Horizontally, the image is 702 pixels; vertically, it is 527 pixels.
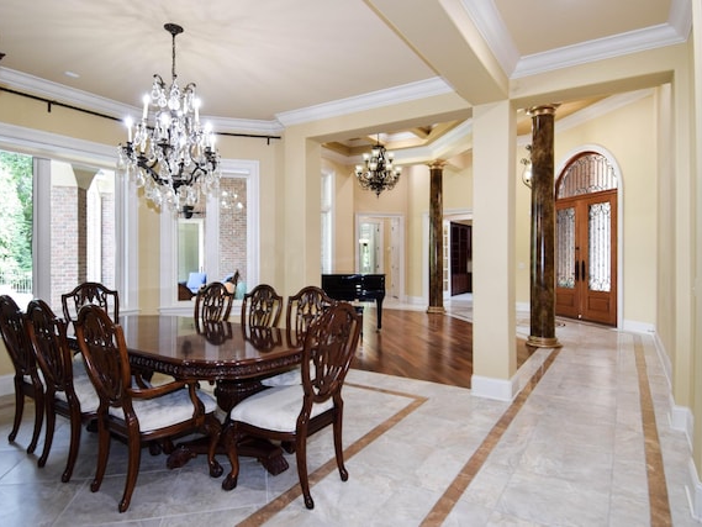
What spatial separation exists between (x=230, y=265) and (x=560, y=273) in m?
6.31

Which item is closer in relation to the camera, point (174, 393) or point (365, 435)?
point (174, 393)

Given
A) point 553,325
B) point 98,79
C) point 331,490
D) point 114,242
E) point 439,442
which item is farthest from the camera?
point 553,325

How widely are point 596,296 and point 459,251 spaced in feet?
20.3

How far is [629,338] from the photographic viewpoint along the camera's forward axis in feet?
21.0

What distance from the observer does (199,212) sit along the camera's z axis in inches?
220

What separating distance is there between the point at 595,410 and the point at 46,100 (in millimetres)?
5804

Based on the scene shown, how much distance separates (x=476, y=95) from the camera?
3.68m

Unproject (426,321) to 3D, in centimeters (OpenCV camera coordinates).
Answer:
(140, 108, 814)

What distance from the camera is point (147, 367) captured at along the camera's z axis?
246 cm

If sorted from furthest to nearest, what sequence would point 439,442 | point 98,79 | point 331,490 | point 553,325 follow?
point 553,325
point 98,79
point 439,442
point 331,490

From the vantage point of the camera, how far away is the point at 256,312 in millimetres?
3715

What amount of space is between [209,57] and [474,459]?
371 centimetres

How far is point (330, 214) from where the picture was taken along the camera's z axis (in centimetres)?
912

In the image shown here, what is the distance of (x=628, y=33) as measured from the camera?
3.24m

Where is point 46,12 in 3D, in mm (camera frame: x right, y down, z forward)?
(-2121, -1743, 3032)

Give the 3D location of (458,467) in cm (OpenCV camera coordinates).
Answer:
(64, 122, 262)

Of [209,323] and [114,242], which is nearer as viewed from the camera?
[209,323]

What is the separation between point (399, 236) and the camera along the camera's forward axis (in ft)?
35.3

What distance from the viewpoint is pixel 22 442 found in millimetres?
2957

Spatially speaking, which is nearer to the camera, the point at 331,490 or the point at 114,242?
the point at 331,490

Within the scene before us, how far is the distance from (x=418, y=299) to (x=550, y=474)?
26.5 feet

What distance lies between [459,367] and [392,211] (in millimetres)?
6154
